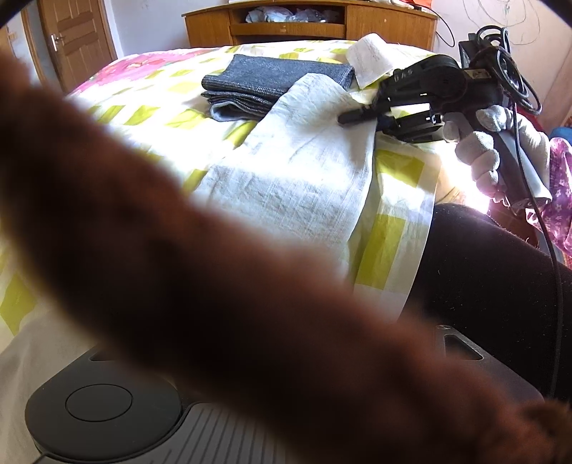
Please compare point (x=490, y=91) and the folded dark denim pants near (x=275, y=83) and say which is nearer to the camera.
point (x=490, y=91)
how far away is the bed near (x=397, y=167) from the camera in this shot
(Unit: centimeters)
24.0
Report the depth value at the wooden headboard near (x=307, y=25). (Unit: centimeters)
91.9
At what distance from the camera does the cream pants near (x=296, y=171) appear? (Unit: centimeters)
24.2
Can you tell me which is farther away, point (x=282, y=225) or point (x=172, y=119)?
point (x=172, y=119)
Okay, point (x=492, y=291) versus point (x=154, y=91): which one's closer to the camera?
point (x=492, y=291)
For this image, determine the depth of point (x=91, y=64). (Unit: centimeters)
166.7
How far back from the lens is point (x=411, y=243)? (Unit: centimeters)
17.9
